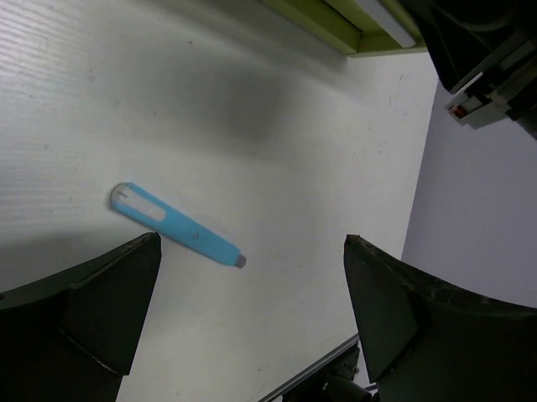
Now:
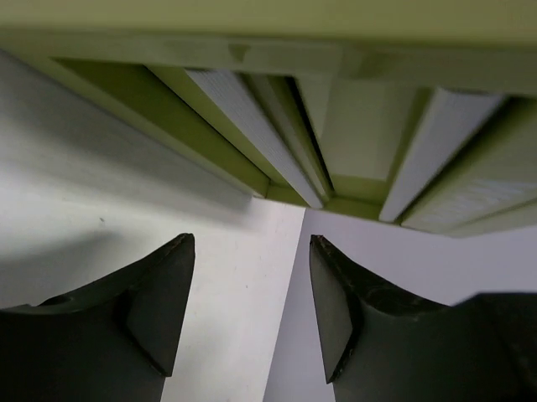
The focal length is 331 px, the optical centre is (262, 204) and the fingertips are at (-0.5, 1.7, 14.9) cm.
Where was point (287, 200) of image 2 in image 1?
[379, 49]
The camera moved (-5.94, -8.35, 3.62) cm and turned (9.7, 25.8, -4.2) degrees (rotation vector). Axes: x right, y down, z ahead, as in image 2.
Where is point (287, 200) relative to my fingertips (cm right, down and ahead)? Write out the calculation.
In image 1: (379, 49)
Lens distortion: small
Without the rotation = (379, 49) rotated by (-9.7, -25.8, 4.2) degrees = (231, 123)
Shift in y = 123 − 200 = -77 px
Pixels from centre = 123 − 204 = -81 px
Depth = (focal length × move down − pixels from centre × move ahead) / shift = (331 × (-8.35) − (-81) × 3.62) / (-77) = (-2763.85 − (-293.22)) / (-77) = -2470.63 / (-77) = 32.1 cm
Right of the camera = (x − centre x) × depth / focal length = (287 − 262) × 32.1 / 331 = 2.4 cm
Down from the camera = (y − centre y) × depth / focal length = (200 − 204) × 32.1 / 331 = -0.4 cm
From the fingertips = (right, down, depth) − fingertips = (2.4, -0.4, 32.1) − (-0.5, 1.7, 14.9) = (2.9, -2.1, 17.2) cm
Would the fingertips close on that exact spot? no
